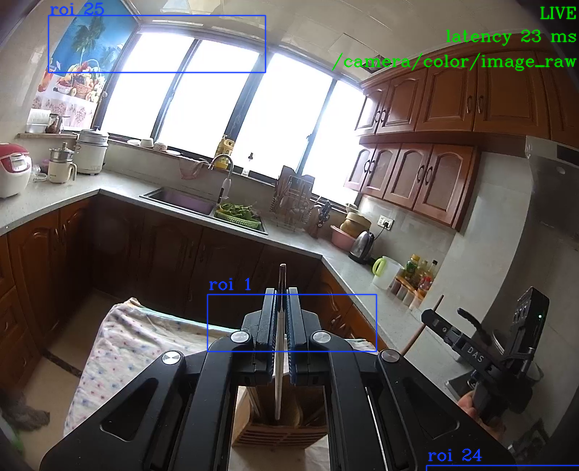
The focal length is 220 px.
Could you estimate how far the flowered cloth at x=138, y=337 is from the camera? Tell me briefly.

Depth: 39 centimeters.

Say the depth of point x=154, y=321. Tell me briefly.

Close to 45 centimeters.

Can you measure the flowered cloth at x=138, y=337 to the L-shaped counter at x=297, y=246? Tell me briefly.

Roughly 104 centimeters in a straight line.

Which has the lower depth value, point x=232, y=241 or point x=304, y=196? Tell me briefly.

Point x=232, y=241 is closest.

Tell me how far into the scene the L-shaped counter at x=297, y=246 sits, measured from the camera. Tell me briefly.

It's 132 centimeters away.

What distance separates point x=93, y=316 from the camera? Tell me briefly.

Roughly 96 centimeters from the viewpoint.

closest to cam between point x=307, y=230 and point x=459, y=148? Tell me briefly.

It's point x=459, y=148.

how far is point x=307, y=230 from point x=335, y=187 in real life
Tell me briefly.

Estimated: 60 centimeters.

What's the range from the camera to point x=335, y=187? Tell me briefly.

201 centimeters, roughly.

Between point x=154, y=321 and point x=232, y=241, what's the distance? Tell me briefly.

That's roughly 80 centimeters.

